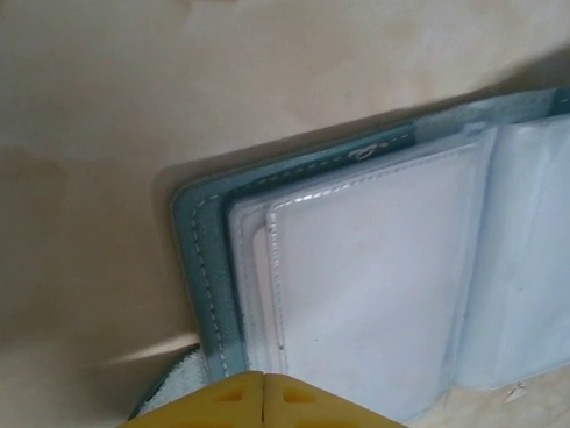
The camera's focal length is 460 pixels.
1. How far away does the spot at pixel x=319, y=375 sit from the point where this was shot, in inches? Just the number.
4.6
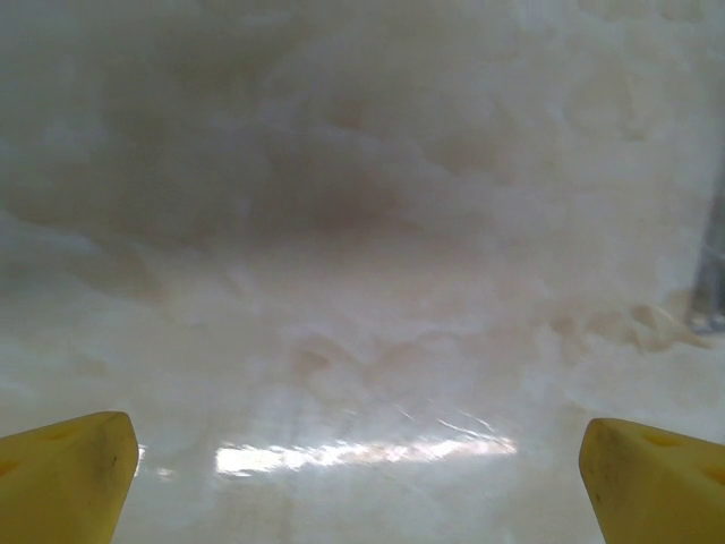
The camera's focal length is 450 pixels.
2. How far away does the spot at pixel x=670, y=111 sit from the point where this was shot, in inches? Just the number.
6.6
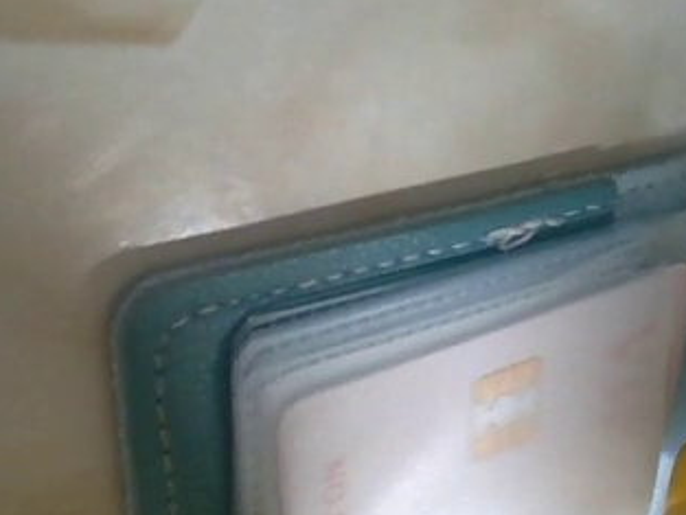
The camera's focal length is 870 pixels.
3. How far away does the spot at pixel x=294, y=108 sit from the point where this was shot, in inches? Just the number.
3.0
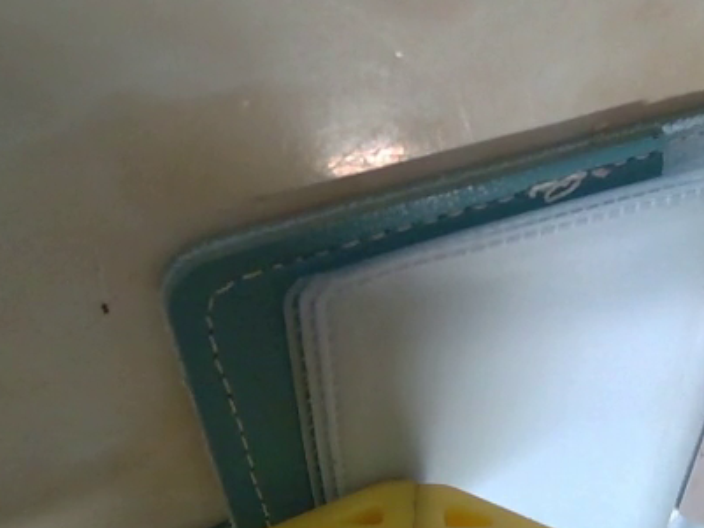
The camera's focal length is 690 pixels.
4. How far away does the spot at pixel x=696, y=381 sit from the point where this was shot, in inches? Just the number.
4.1
